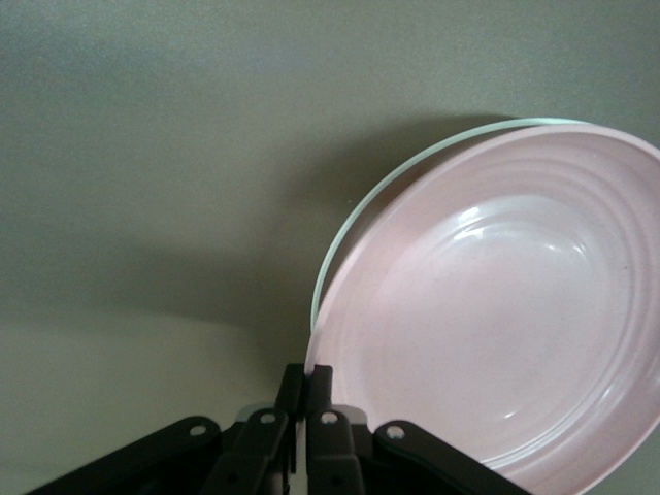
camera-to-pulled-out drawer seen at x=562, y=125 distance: Not in frame
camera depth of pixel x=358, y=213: 19 cm
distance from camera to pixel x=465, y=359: 18 cm
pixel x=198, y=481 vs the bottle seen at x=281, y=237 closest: Bottle not found
